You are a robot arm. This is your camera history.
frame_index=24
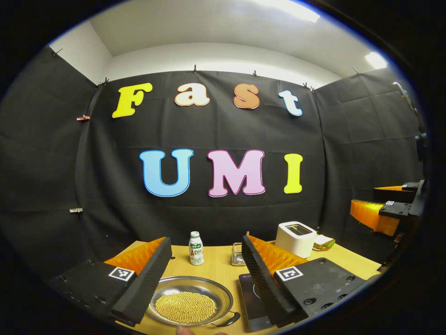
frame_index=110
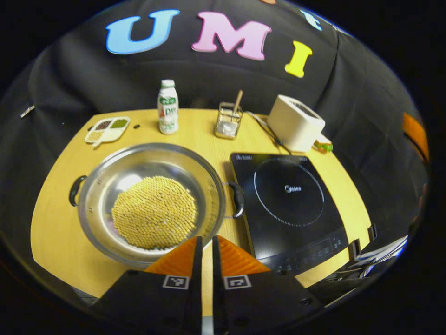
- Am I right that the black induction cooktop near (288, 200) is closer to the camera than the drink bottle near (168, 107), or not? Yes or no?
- Yes.
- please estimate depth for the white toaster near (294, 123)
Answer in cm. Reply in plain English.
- The white toaster near (294, 123) sits 43.9 cm from the camera.
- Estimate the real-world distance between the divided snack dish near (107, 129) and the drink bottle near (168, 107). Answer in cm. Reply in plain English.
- Taking depth into account, the divided snack dish near (107, 129) and the drink bottle near (168, 107) are 26.5 cm apart.
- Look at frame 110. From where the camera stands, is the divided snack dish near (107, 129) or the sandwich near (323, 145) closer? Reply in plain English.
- Between the divided snack dish near (107, 129) and the sandwich near (323, 145), the one closer to the camera is the divided snack dish.
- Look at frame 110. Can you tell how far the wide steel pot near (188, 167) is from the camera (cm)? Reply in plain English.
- The distance between the lens and the wide steel pot near (188, 167) is 30.9 cm.
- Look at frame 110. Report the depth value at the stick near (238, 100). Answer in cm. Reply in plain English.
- The distance from the camera to the stick near (238, 100) is 47.9 cm.
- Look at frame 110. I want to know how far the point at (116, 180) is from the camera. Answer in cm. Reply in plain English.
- Along the camera's viewing axis, the point at (116, 180) is 25.7 cm out.
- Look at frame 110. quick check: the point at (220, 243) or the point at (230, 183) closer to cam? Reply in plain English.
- For the point at (220, 243) versus the point at (230, 183), closer to the camera is the point at (220, 243).
